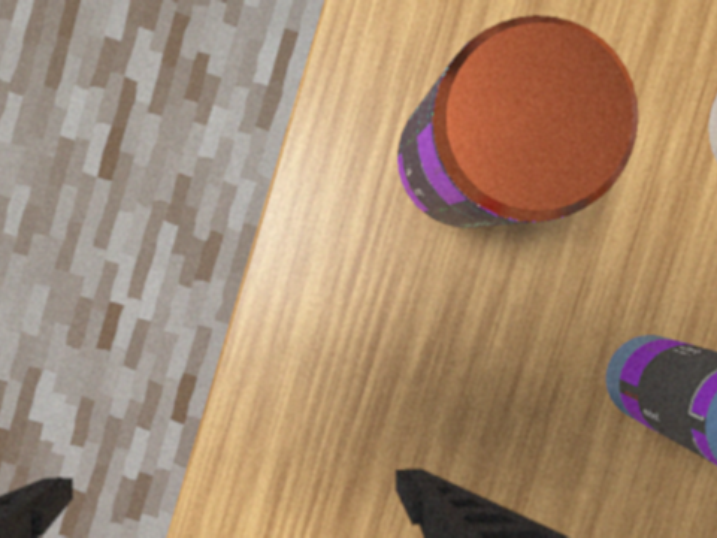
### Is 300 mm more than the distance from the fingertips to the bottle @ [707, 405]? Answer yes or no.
yes

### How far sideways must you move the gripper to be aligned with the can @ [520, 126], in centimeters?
9.5 right

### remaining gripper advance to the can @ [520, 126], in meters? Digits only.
0.083

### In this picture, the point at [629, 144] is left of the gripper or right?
right

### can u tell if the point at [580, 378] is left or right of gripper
right

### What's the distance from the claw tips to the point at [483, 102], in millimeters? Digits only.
156

